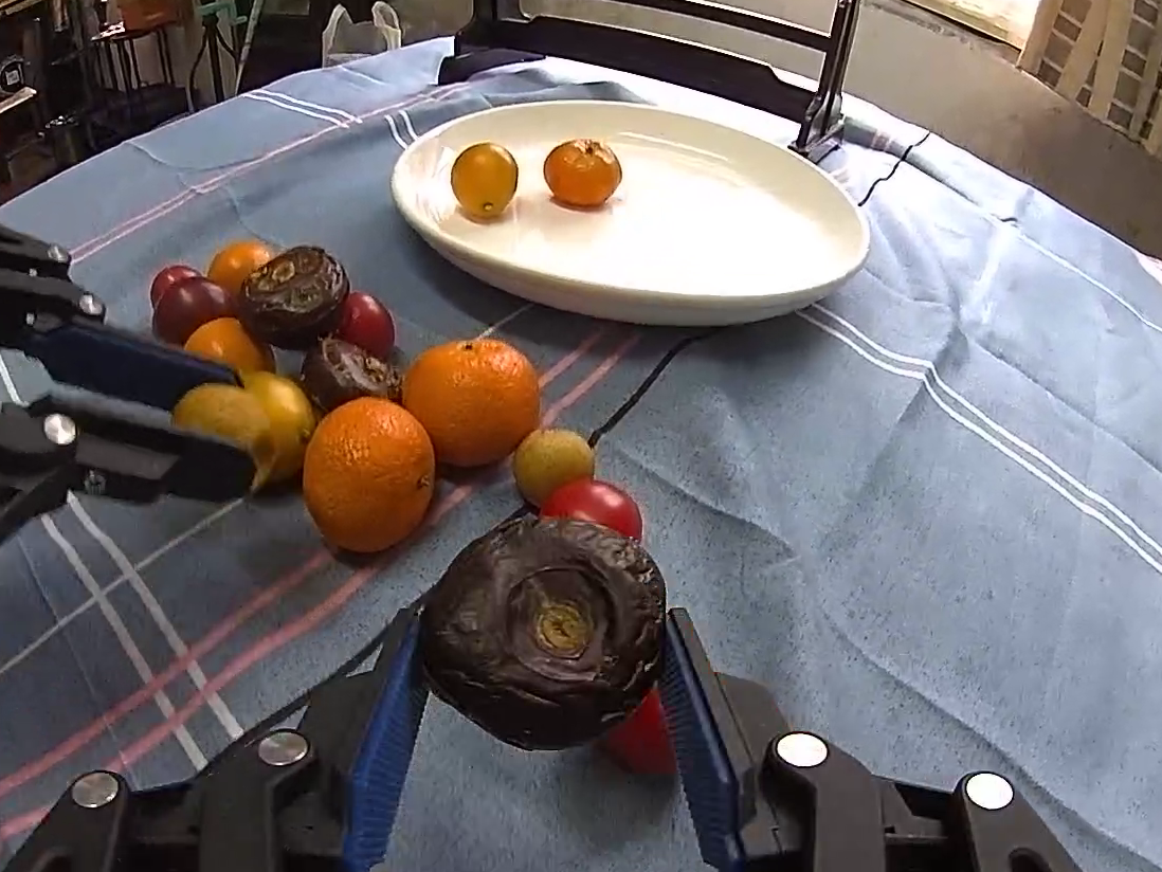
- If the pebbled orange seen at (367, 478) and the dark wrinkled fruit seen at (543, 621) were lined up directly in front of the lens without changing how far each is from it, which would stay fully visible, the dark wrinkled fruit seen at (543, 621) or the pebbled orange seen at (367, 478)?
- the dark wrinkled fruit
- In 'the dark wrinkled fruit seen at (543, 621) is ___ the camera than the pebbled orange seen at (367, 478)', which phrase, farther from or closer to, would make the sentence wrong?
- farther from
- If the goal is to get the pebbled orange seen at (367, 478) nearer the photo's vertical midline, should I tap its right or left side?
- left
- If the arms must not cross, with one working from the image's left and the other from its right, which object goes to the left arm, the dark wrinkled fruit seen at (543, 621) or the pebbled orange seen at (367, 478)?
- the pebbled orange
